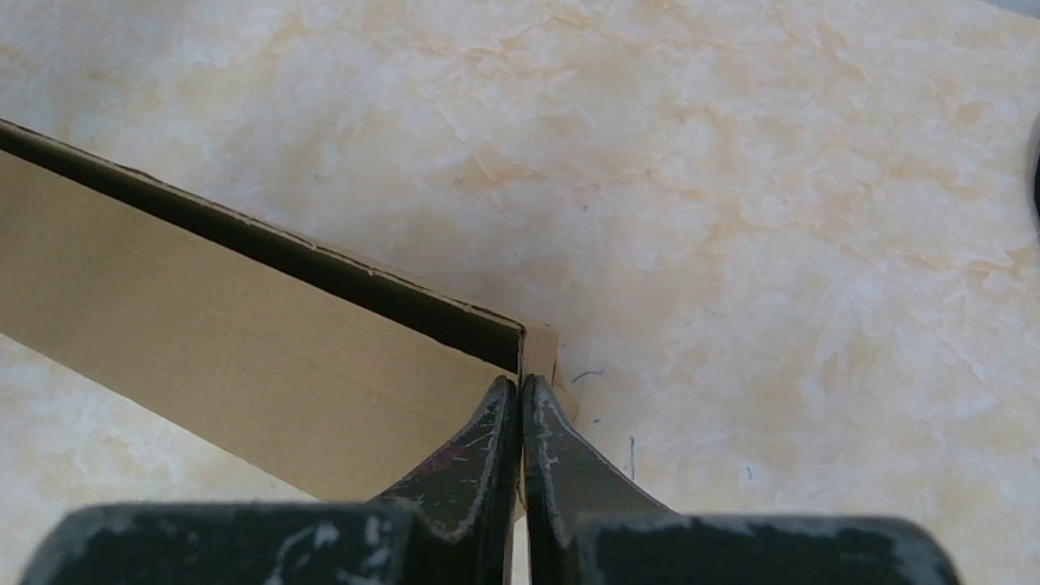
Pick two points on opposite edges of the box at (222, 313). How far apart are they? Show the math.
True size: about 7.3 cm
Edges: (180, 424), (258, 221)
Apparent size = sqrt((258 - 180)^2 + (424 - 221)^2) = 217 px
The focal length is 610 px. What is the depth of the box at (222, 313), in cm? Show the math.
Distance from the camera = focal length * true size / apparent size = 610 * 7.3 / 217 = 20.5 cm
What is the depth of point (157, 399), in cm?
19.6
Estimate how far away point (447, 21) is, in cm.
43.7
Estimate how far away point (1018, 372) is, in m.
0.340
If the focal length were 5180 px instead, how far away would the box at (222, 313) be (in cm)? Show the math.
Distance from the camera = focal length * true size / apparent size = 5180 * 7.3 / 217 = 174.3 cm
